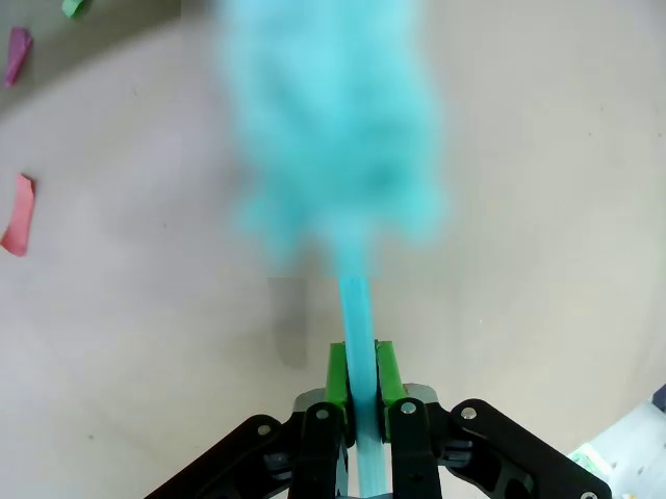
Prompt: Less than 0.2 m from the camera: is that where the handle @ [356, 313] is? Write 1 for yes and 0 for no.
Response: 1

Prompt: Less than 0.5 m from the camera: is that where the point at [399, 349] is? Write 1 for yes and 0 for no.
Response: 1

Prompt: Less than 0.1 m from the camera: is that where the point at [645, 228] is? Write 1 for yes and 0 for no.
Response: 0

